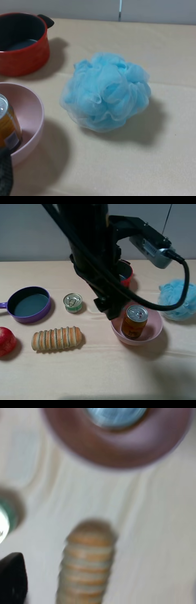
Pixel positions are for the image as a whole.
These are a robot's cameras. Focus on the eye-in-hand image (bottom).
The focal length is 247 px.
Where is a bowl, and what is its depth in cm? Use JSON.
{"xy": [118, 448], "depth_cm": 30.6}
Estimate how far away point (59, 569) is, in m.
0.346
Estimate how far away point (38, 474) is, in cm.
31.6
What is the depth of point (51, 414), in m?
0.268
